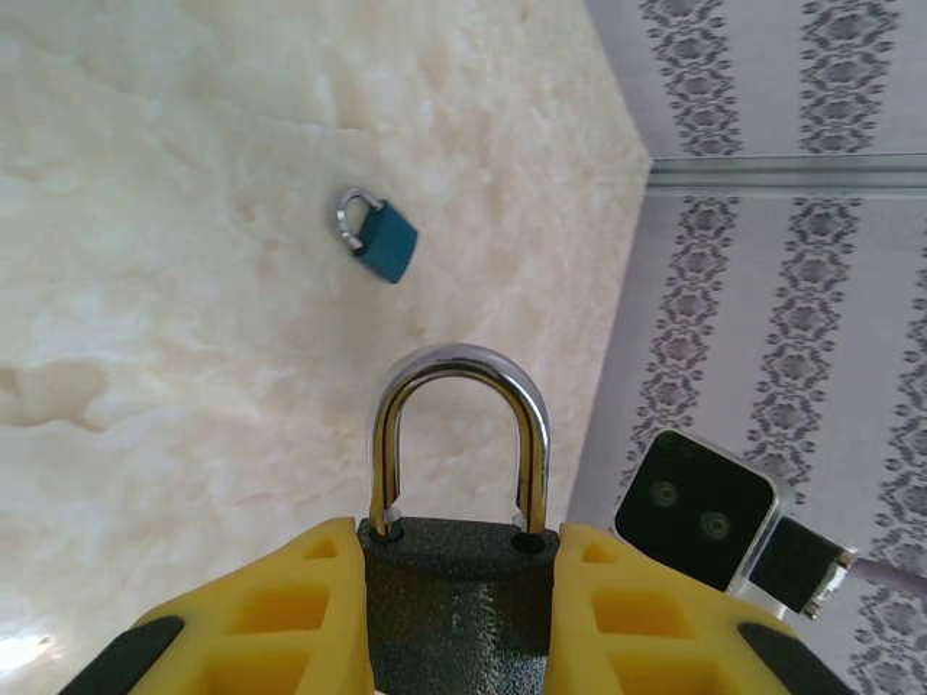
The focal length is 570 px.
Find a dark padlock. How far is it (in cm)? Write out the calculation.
Position in the image: (458, 590)
Opposite edges: (367, 519), (543, 519)
Size in pixels = 543 - 367 = 176 px
True size: about 2.6 cm
Distance = focal length * true size / size in pixels = 570 * 2.6 / 176 = 8.4 cm
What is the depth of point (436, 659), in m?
0.080
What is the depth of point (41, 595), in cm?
21.4
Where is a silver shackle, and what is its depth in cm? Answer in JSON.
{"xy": [474, 362], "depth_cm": 7.8}
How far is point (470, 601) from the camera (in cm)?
7.9
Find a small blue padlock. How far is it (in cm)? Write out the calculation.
Position in the image: (384, 242)
Opposite edges: (354, 256), (394, 210)
Size in pixels = sqrt((394 - 354)^2 + (256 - 210)^2) = 61 px
True size: about 3.6 cm
Distance = focal length * true size / size in pixels = 570 * 3.6 / 61 = 33.6 cm
